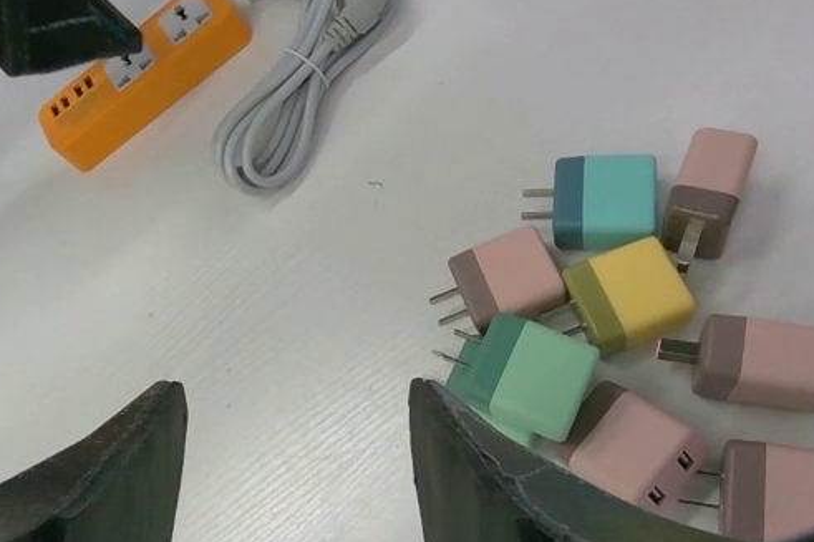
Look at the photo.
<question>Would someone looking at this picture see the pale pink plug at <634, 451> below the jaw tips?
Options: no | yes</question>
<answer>yes</answer>
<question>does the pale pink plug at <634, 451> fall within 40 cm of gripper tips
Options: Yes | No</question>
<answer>Yes</answer>
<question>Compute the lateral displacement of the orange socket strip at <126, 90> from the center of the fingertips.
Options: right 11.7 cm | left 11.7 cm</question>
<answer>left 11.7 cm</answer>
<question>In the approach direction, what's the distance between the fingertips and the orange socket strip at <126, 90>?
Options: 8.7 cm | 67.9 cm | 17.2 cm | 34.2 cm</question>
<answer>34.2 cm</answer>
